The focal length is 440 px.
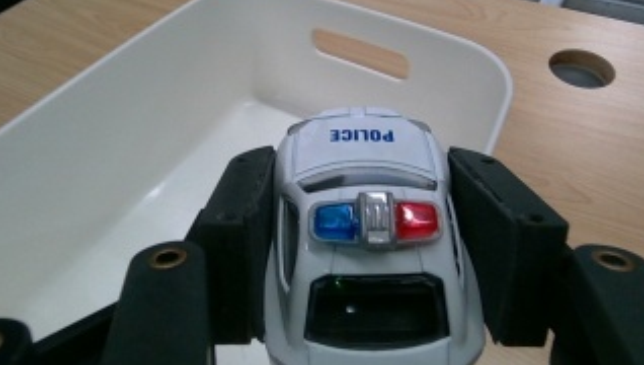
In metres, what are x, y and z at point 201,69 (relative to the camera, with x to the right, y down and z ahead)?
(-0.082, -0.076, 0.294)

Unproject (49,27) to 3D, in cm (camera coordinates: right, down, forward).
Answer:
(-27.4, -15.6, 43.2)

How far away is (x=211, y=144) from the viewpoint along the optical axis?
31.9 centimetres

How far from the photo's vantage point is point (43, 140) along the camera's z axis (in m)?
0.227

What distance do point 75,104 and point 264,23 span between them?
0.131 m

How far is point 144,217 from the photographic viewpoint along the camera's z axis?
285 millimetres

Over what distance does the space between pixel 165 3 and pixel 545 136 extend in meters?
0.384

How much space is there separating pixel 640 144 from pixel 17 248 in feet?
1.286

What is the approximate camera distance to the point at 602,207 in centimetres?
27.2

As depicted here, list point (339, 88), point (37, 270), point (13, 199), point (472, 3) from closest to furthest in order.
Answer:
point (13, 199) → point (37, 270) → point (339, 88) → point (472, 3)

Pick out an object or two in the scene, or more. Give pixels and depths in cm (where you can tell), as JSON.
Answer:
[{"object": "toy police car", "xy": [369, 250]}, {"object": "white bin", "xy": [96, 128], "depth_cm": 24.9}]

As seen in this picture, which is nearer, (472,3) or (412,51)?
(412,51)

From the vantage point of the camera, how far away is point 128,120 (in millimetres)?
264

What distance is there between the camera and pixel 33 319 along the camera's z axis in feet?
0.818

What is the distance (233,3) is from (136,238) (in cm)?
16.4

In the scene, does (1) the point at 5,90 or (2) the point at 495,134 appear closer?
(2) the point at 495,134

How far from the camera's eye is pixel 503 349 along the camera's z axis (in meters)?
0.226

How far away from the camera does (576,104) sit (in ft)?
1.070
